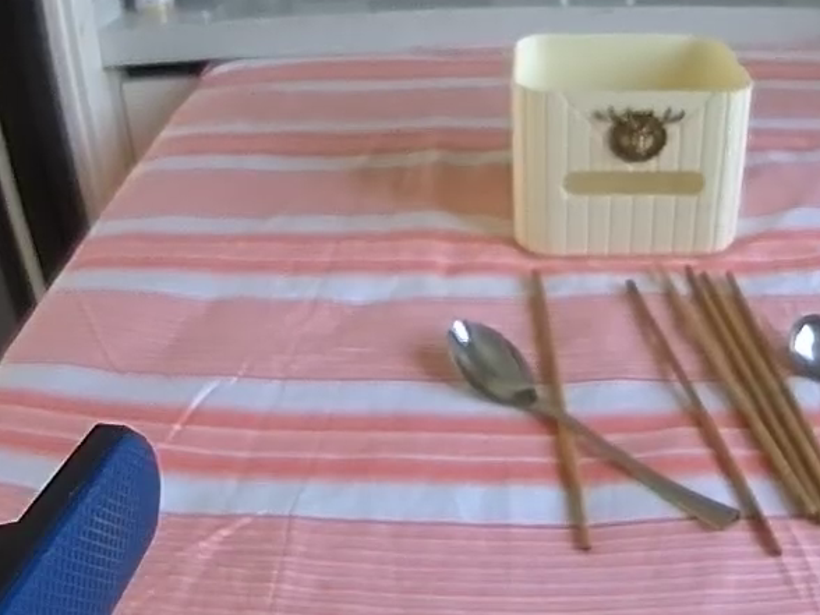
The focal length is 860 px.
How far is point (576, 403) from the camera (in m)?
0.476
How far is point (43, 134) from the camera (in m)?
0.954
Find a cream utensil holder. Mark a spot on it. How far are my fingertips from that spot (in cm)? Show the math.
Where the fingertips would meet: pixel (515, 412), depth: about 13.1 cm
Cream utensil holder: pixel (629, 130), depth: about 56.7 cm
Ahead = object depth - fingertip depth = 56.7 - 13.1 = 43.6 cm
Right of the fingertips: about 7.5 cm
Down from the fingertips: about -7.3 cm
Straight-line distance = sqrt(ahead^2 + right^2 + down^2) = sqrt(43.6^2 + 7.5^2 + (-7.3)^2) = 44.8 cm
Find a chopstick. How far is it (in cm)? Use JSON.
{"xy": [660, 345], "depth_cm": 51.9}
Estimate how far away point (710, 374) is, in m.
0.494
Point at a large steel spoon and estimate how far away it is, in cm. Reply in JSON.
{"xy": [490, 363], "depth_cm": 49.4}
